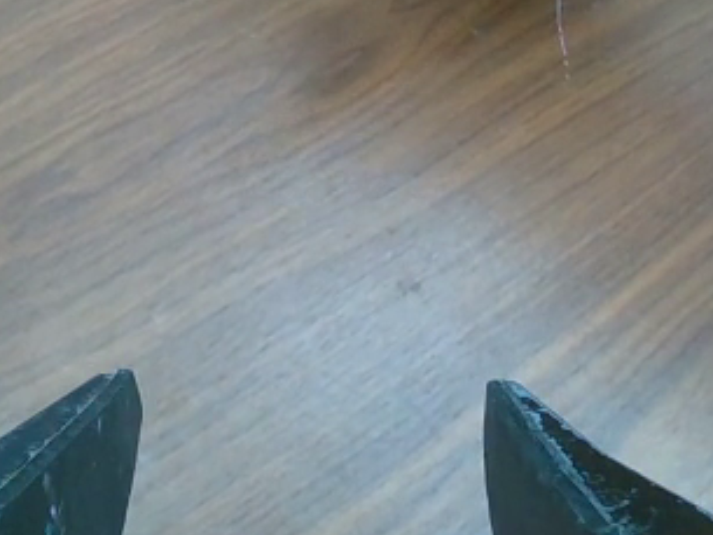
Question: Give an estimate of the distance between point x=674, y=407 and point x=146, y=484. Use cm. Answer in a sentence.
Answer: The straight-line distance between point x=674, y=407 and point x=146, y=484 is 17.7 cm.

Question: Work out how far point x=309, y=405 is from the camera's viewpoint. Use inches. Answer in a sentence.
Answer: The distance from the camera to point x=309, y=405 is 11.7 in.

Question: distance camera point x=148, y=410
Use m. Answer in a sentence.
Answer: Relative to the camera, point x=148, y=410 sits at a depth of 0.290 m.

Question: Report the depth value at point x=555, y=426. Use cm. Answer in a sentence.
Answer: The range from the camera to point x=555, y=426 is 12.2 cm.

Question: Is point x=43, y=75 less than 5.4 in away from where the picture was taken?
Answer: no

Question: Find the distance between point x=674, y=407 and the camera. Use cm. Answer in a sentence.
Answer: Relative to the camera, point x=674, y=407 sits at a depth of 31.2 cm.

